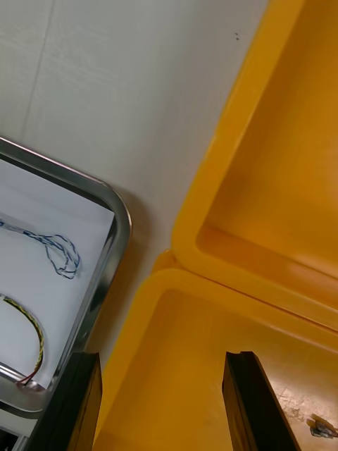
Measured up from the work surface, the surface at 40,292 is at 0.0 cm.
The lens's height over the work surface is 23.6 cm.
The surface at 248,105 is 6.4 cm above the work surface.
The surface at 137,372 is 0.0 cm above the work surface.
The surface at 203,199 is 6.6 cm above the work surface.
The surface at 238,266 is 6.3 cm above the work surface.
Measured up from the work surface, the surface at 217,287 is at 6.6 cm.
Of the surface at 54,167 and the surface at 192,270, the surface at 192,270 is higher.
